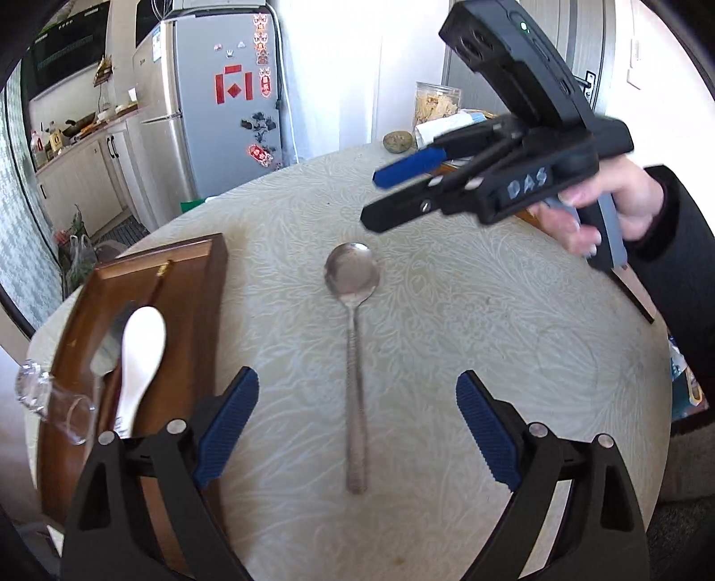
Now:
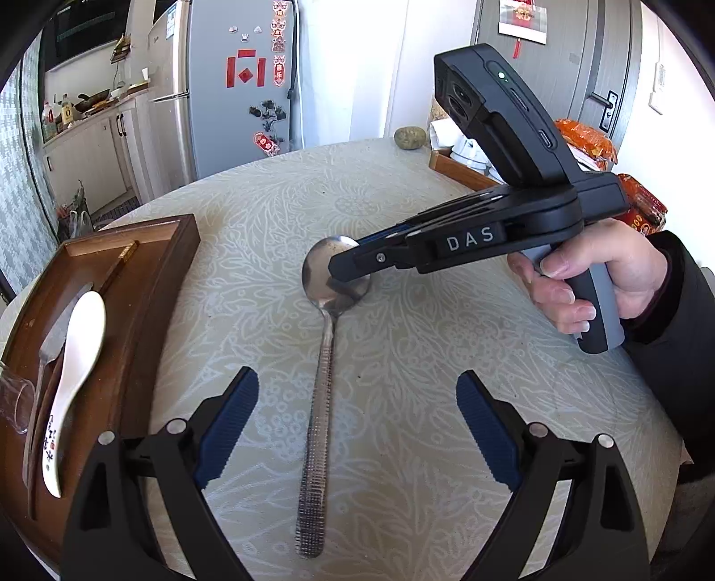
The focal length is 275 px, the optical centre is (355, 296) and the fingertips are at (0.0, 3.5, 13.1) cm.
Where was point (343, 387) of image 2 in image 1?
[368, 359]
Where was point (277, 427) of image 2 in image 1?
[322, 394]
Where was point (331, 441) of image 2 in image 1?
[365, 399]
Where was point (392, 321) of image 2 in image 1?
[399, 306]
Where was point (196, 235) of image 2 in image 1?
[225, 251]
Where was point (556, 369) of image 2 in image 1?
[538, 335]
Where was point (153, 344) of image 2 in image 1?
[210, 344]
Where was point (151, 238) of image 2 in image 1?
[185, 257]
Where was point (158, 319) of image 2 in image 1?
[210, 324]
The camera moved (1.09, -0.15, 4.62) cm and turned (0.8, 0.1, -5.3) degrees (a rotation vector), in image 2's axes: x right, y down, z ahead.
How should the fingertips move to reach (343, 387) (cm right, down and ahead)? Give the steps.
Same point in image 1: (368, 359)
Lens distortion: too large to triangulate
Depth by eye ≈ 13.6 cm
Right of the camera ≈ -0.6 cm
Down from the camera ≈ 4.7 cm
From the fingertips = (right, down, depth) − fingertips = (-0.6, 4.7, 13.6) − (0.0, 3.5, 13.1) = (-0.6, 1.2, 0.5) cm
Is that point where the fingertips would close? maybe
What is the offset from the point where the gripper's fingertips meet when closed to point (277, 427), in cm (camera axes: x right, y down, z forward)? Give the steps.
Same point in image 1: (322, 394)
Lens distortion: too large to triangulate
Depth by eye ≈ 11.7 cm
Right of the camera ≈ -3.7 cm
Down from the camera ≈ 6.3 cm
From the fingertips = (right, down, depth) − fingertips = (-3.7, 6.3, 11.7) − (0.0, 3.5, 13.1) = (-3.7, 2.8, -1.4) cm
Is that point where the fingertips would close? no
